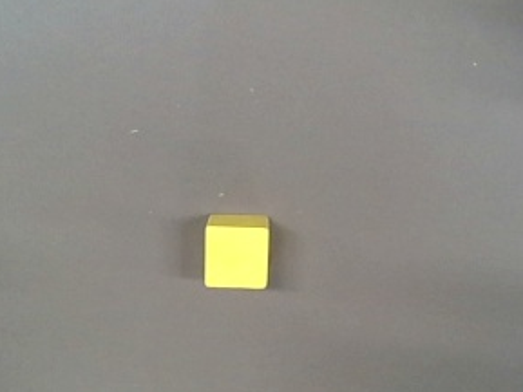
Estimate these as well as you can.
How much jaw opening does the yellow block require (centimetres)? Just the number.
Answer:
5.0
